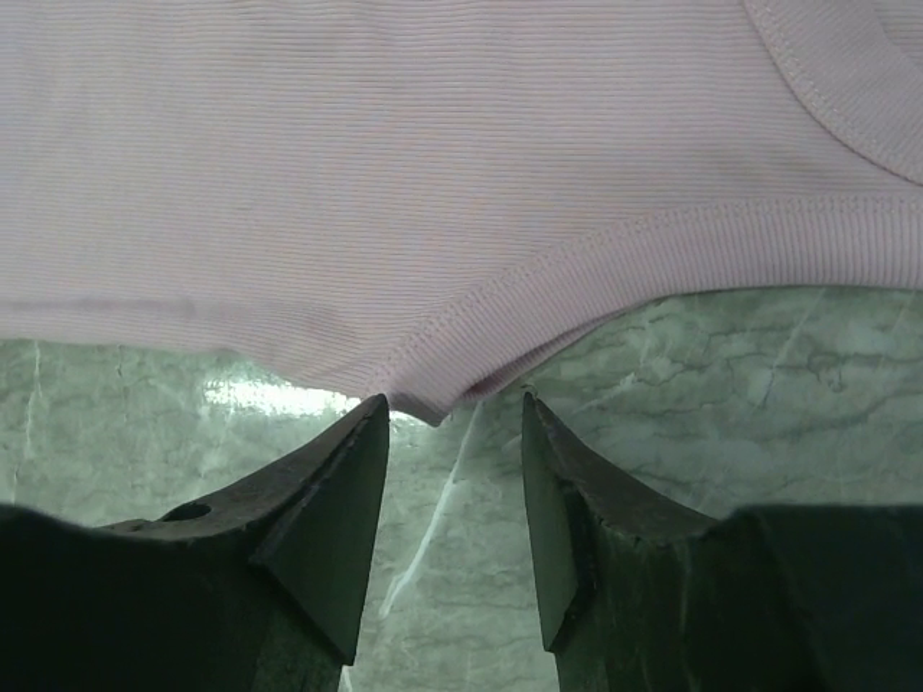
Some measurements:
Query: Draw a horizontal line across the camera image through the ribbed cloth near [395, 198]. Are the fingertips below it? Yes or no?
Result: yes
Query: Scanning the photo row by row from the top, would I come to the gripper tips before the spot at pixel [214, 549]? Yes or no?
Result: yes
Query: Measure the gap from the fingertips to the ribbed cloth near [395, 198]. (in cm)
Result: 7 centimetres
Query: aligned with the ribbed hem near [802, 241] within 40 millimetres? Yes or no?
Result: no
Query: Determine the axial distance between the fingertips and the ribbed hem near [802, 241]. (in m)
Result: 0.04 metres
